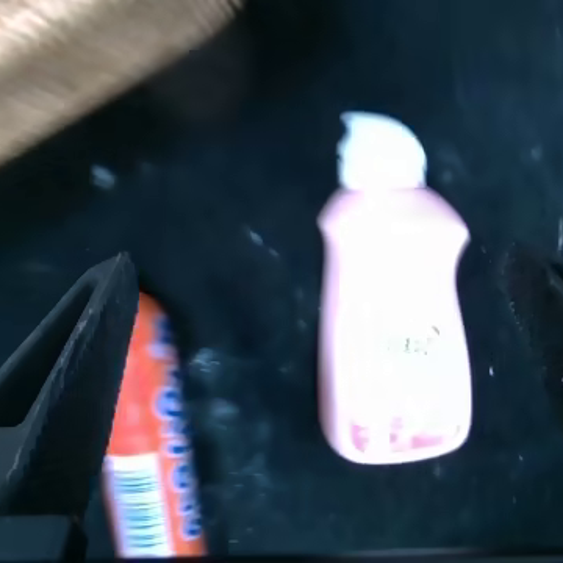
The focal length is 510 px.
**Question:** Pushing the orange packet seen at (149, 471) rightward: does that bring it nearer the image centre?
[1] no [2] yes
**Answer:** 2

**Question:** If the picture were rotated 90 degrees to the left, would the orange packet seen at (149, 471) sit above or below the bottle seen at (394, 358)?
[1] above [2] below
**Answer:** 2

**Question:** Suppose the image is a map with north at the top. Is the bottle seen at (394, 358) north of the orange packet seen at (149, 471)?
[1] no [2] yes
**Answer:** 2

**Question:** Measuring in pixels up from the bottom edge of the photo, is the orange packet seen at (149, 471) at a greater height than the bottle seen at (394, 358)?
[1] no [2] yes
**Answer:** 1

